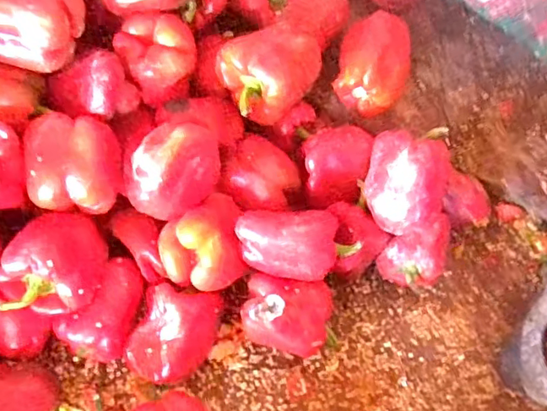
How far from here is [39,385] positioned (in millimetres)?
592

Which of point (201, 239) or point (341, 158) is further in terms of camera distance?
point (341, 158)

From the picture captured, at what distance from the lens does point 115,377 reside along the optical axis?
2.103ft

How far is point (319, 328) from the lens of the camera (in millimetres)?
595

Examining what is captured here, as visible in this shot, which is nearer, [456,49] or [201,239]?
[201,239]

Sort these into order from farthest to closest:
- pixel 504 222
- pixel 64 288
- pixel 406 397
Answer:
pixel 504 222, pixel 406 397, pixel 64 288

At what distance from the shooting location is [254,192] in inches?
25.62

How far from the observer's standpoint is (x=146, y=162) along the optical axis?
0.56m

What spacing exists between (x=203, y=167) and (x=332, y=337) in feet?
0.85

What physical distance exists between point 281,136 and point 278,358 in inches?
10.90

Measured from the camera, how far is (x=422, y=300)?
68.6cm

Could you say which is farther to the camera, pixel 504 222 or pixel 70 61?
pixel 504 222

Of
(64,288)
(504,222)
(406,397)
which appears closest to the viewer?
(64,288)

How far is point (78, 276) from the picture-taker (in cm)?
58.3

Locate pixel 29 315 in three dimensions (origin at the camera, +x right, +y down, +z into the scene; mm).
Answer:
(-272, 123, 610)

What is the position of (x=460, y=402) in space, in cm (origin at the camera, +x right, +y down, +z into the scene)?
(22.0, 23.1, 64.6)

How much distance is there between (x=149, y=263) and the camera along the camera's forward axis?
2.033 ft

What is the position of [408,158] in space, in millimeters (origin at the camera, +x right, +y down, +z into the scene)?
(140, -48, 567)

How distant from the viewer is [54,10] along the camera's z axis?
559 mm

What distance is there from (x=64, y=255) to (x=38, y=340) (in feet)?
0.39

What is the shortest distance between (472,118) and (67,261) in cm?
53.8

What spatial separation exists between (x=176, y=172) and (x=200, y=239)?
0.250 feet

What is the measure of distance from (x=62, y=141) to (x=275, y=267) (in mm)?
260
